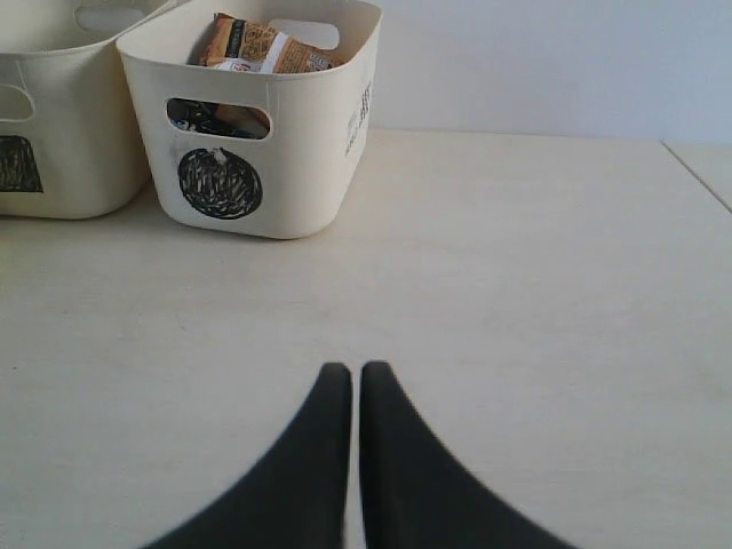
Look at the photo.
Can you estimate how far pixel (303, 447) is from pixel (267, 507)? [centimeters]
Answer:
1.6 cm
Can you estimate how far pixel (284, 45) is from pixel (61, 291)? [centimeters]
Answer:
28.0 cm
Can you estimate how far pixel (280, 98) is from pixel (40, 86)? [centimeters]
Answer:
16.9 cm
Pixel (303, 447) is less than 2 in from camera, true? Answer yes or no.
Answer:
No
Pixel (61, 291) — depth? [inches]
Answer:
16.0 in
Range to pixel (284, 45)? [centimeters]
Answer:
51.3 cm
